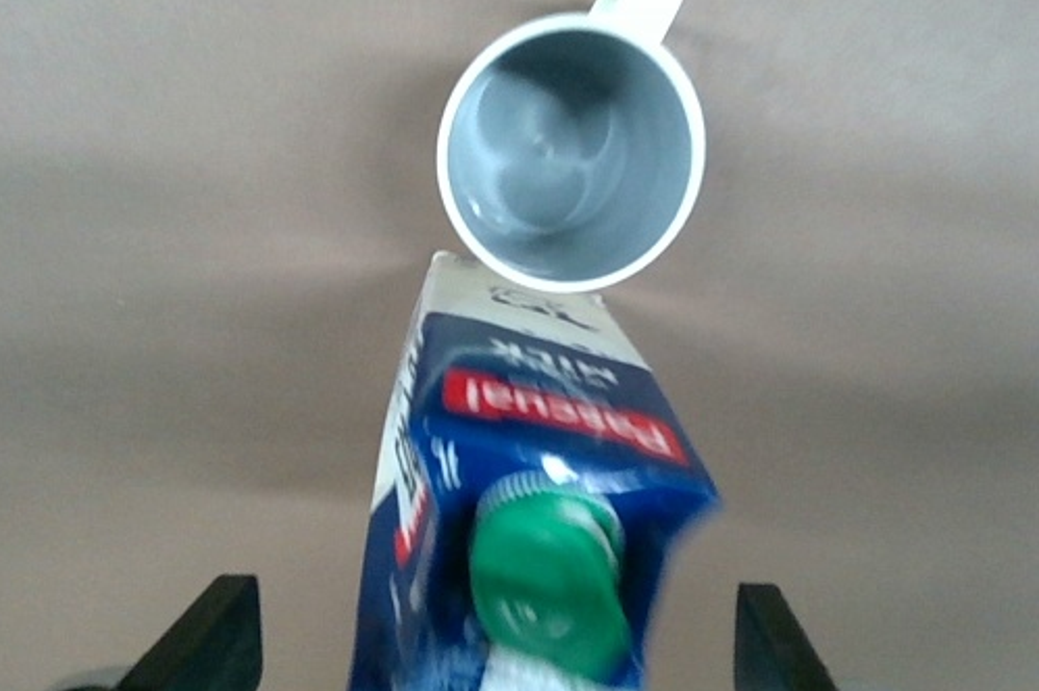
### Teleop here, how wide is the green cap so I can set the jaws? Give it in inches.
approx. 1.1 inches

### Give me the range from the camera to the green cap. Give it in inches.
approx. 5.9 inches

